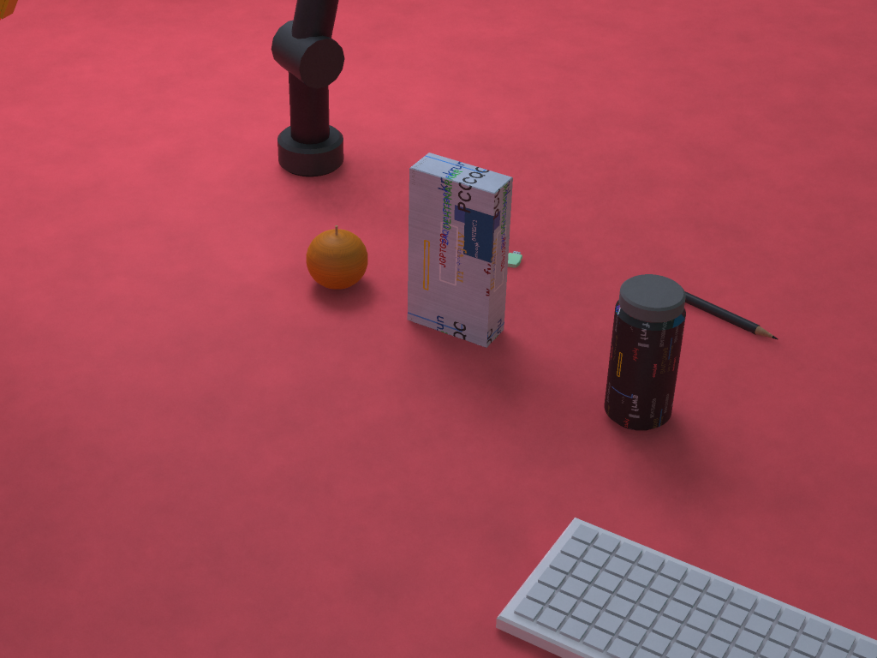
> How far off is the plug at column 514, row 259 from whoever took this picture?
1.50 metres.
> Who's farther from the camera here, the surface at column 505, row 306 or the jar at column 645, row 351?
The surface at column 505, row 306.
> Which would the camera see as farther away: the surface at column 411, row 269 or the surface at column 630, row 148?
The surface at column 630, row 148.
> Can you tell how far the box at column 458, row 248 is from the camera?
1.34 metres.
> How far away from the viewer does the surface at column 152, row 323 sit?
1.40 metres.
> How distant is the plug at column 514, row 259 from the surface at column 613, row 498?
0.37 metres.
